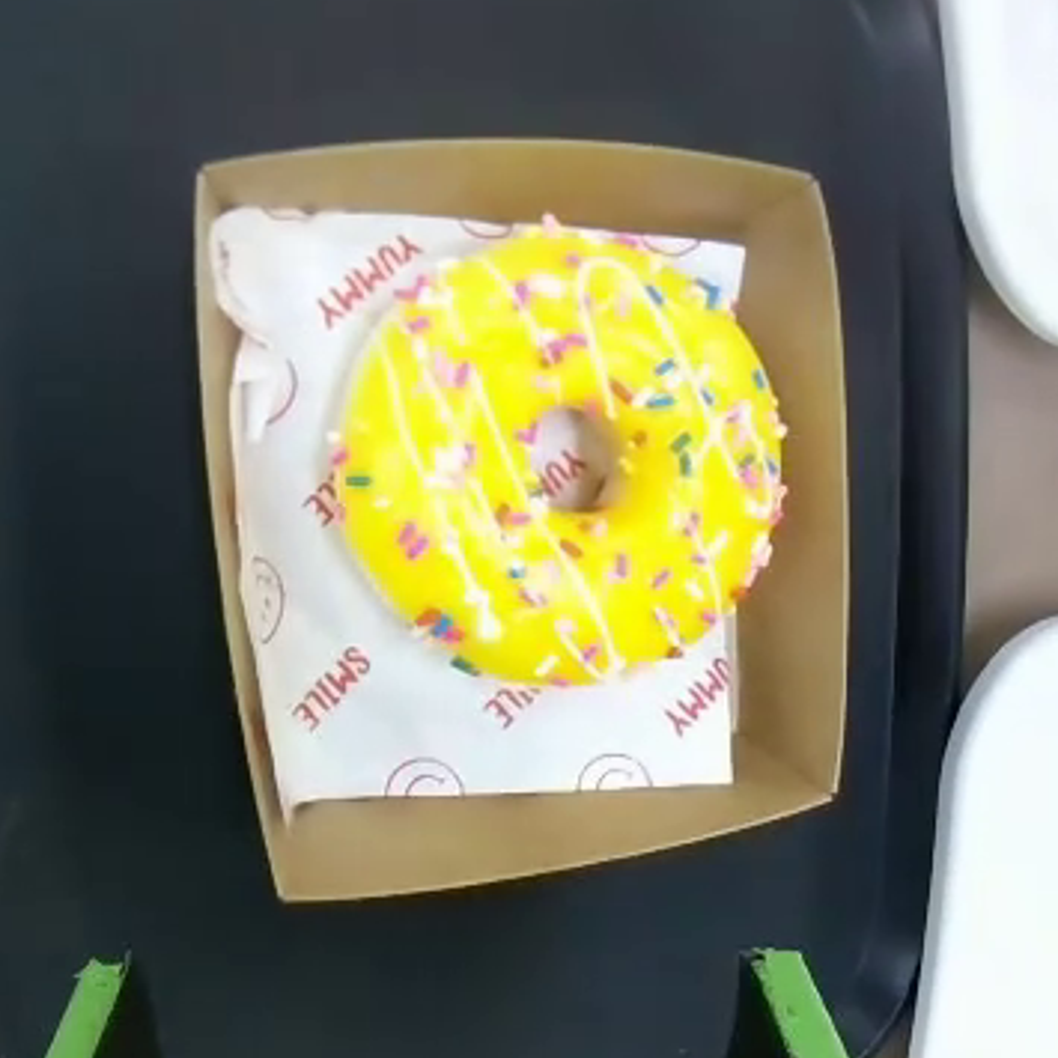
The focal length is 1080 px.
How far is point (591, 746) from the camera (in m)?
0.25
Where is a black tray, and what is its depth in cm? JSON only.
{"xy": [52, 61], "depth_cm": 19.7}
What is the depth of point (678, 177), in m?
0.21
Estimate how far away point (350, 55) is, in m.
0.21
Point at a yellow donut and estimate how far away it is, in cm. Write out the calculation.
Position in the image: (534, 591)
Endpoints: (347, 535), (767, 382)
Span in pixels = √((767 - 347)² + (535 - 382)²) = 447 px
True span ≈ 9.1 cm
Distance = focal length · true span / span in pixels = 1080 · 9.1 / 447 = 22.0 cm
